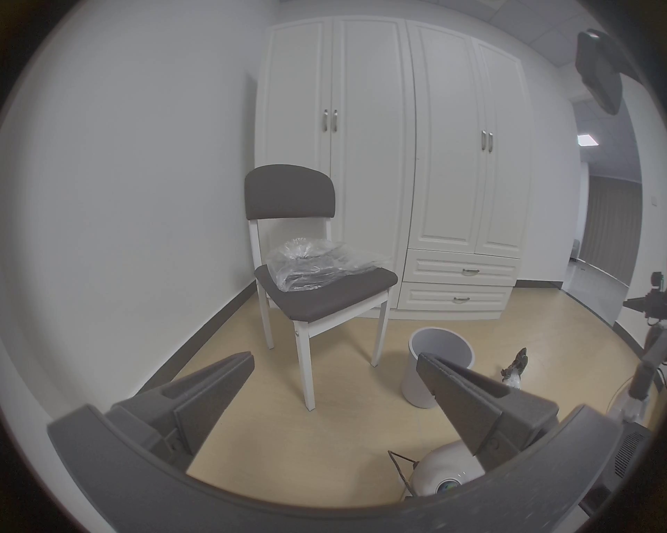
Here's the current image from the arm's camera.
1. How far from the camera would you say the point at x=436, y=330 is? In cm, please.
60.3
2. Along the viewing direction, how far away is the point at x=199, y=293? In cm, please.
77.0
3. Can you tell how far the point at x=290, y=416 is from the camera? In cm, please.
49.9
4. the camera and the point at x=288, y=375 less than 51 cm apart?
no
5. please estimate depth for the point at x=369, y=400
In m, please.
0.564
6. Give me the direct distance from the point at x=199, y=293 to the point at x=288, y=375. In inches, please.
23.2
